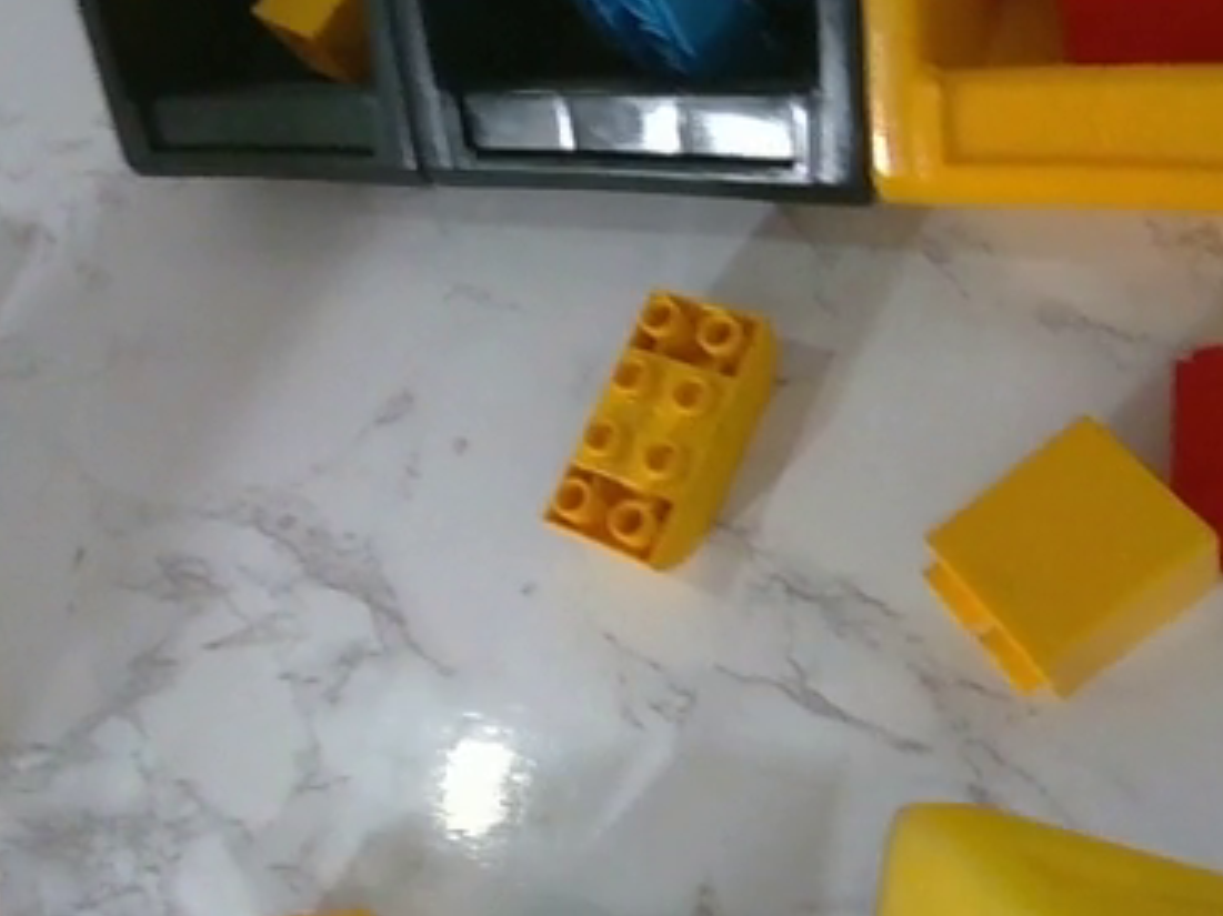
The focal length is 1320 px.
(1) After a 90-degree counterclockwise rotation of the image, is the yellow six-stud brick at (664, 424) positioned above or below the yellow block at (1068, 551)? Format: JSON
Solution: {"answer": "below"}
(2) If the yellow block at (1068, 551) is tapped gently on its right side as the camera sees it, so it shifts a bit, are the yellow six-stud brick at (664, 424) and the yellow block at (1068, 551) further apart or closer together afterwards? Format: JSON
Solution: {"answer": "closer together"}
